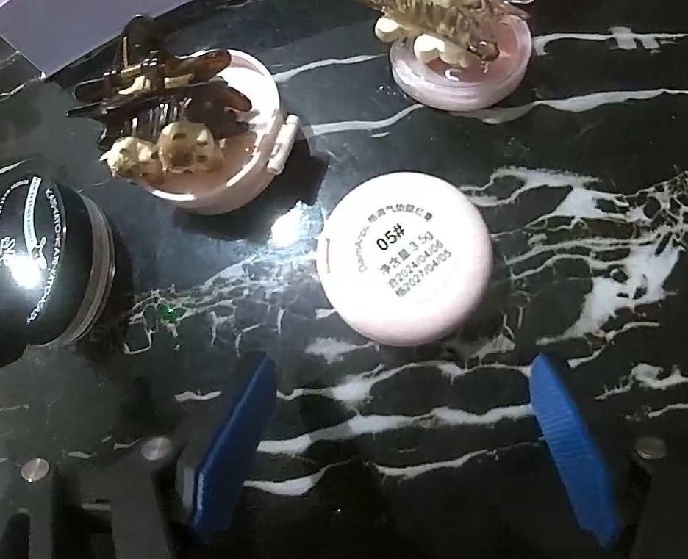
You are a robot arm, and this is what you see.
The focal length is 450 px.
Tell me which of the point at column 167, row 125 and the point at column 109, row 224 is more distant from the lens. point at column 109, row 224
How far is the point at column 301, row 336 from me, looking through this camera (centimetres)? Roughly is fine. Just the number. 15
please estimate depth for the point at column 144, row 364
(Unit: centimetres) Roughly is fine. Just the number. 16
